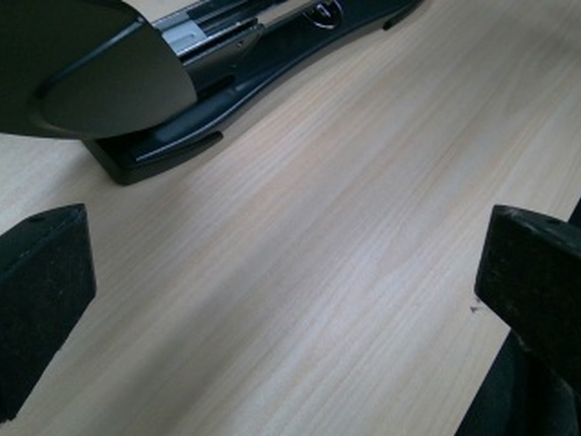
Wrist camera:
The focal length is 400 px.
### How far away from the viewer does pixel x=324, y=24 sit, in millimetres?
204

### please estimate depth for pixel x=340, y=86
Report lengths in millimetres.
215

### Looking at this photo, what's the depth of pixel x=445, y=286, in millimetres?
197

